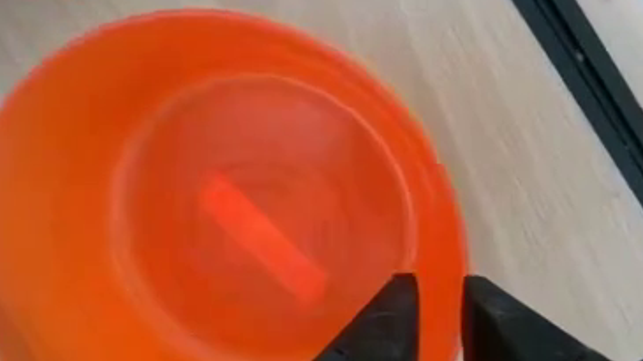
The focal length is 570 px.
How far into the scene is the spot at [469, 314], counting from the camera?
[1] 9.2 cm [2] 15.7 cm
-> [1] 9.2 cm
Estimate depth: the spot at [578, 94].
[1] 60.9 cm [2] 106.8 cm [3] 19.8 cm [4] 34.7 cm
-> [3] 19.8 cm
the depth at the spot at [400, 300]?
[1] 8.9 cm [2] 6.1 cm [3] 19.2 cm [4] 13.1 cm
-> [1] 8.9 cm
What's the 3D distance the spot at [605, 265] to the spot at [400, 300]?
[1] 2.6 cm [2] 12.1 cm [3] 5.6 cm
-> [2] 12.1 cm
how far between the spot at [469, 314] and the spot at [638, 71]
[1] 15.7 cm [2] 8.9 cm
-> [1] 15.7 cm
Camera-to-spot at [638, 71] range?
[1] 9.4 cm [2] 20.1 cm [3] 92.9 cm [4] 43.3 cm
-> [2] 20.1 cm
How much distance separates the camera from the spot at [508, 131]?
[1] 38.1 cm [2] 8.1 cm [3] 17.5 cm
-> [3] 17.5 cm
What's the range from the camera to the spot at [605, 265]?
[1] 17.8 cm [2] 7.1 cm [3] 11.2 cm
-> [1] 17.8 cm
